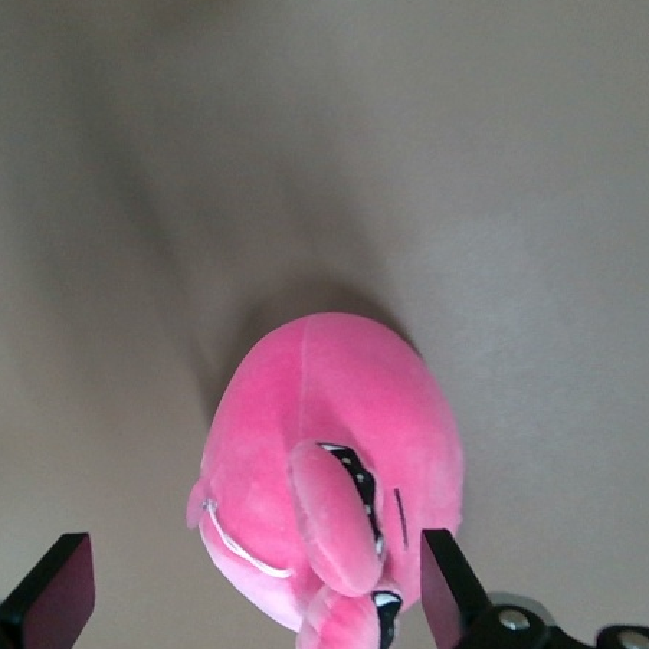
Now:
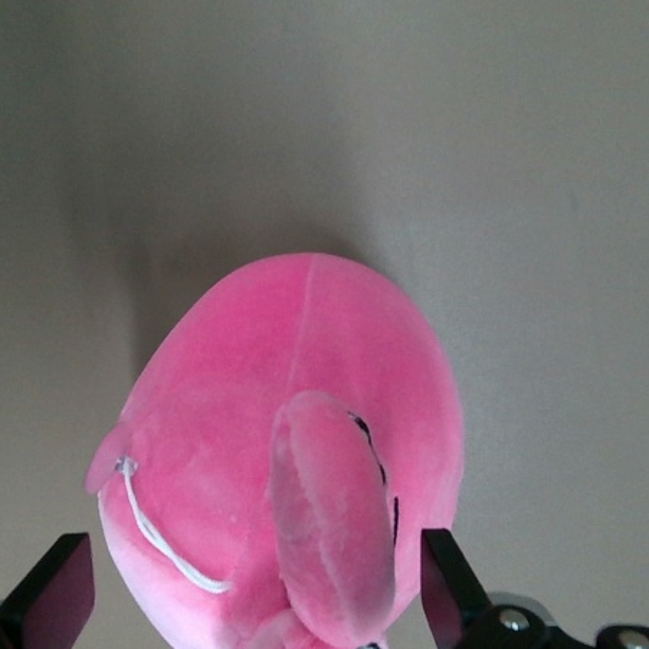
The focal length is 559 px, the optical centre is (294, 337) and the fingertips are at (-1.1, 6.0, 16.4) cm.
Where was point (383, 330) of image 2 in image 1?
[364, 373]
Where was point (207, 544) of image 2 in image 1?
[271, 547]
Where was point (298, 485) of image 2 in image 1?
[300, 505]
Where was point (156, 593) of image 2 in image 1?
[248, 585]
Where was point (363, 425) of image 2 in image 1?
[348, 452]
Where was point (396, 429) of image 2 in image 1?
[385, 442]
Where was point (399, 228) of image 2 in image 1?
[407, 262]
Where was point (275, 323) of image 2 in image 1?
[285, 386]
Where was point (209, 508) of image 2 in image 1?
[266, 524]
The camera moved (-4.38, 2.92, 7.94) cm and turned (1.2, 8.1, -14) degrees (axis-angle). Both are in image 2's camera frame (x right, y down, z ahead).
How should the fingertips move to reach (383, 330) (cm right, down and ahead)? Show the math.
In image 1: (364, 373)
Lens distortion: small
Without the rotation = (364, 373) rotated by (-1.2, -8.1, 14) degrees = (273, 391)
Parallax in x = 273 - 383 = -110 px
Pixels from centre = 273 - 294 = -21 px
Depth = (focal length * move right - pixels from centre * move ahead) / parallax = (559 * (-4.38) - (-21) * 7.94) / (-110) = (-2448.42 - (-166.74)) / (-110) = -2281.68 / (-110) = 20.7 cm
Right of the camera = (x - centre x) * depth / focal length = (383 - 294) * 20.7 / 559 = 3.3 cm
Down from the camera = (y - centre y) * depth / focal length = (330 - 337) * 20.7 / 559 = -0.3 cm
Offset = (right, down, depth) - fingertips = (3.3, -0.3, 20.7) - (-1.1, 6.0, 16.4) = (4.4, -6.3, 4.3) cm
If I closed now, would that point be between the fingertips? no
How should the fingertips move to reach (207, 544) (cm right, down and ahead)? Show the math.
In image 1: (271, 547)
Lens distortion: small
Without the rotation = (271, 547) rotated by (-1.2, -8.1, 14) degrees = (137, 543)
Parallax in x = 137 - 207 = -70 px
Pixels from centre = 137 - 294 = -157 px
Depth = (focal length * move right - pixels from centre * move ahead) / parallax = (559 * (-4.38) - (-157) * 7.94) / (-70) = (-2448.42 - (-1246.58)) / (-70) = -1201.84 / (-70) = 17.2 cm
Right of the camera = (x - centre x) * depth / focal length = (207 - 294) * 17.2 / 559 = -2.7 cm
Down from the camera = (y - centre y) * depth / focal length = (544 - 337) * 17.2 / 559 = 6.4 cm
Offset = (right, down, depth) - fingertips = (-2.7, 6.4, 17.2) - (-1.1, 6.0, 16.4) = (-1.6, 0.4, 0.8) cm
If I closed now, would that point be between the fingertips? maybe
